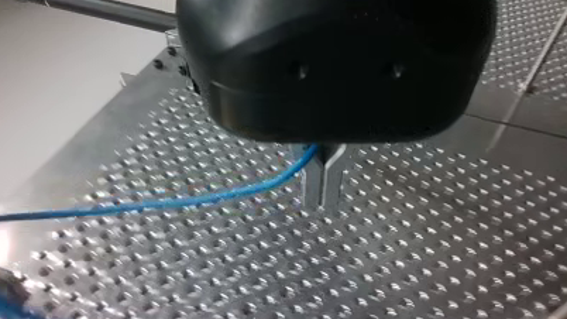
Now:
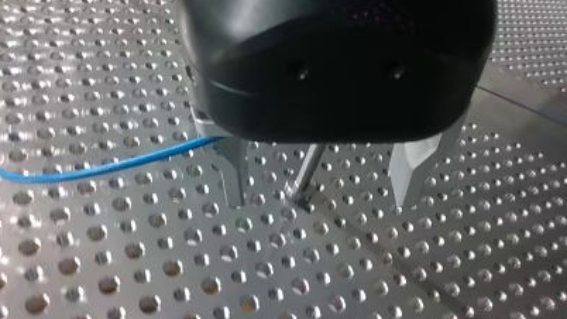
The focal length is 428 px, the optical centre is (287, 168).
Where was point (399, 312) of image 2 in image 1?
out of view
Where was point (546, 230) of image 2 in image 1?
out of view
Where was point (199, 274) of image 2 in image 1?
out of view
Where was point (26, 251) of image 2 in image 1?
out of view
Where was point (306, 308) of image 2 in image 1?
out of view
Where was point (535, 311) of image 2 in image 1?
out of view
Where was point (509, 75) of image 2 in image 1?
out of view
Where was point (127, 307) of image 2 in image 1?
out of view
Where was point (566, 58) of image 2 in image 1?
out of view
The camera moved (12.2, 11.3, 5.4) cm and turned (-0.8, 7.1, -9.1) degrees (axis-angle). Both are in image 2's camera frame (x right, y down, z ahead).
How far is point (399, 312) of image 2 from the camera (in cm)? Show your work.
In image 1: out of view, so can't triangulate
Depth ~ 22.2 cm
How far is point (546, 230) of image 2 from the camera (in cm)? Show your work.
In image 1: out of view, so can't triangulate
Depth ~ 29.4 cm
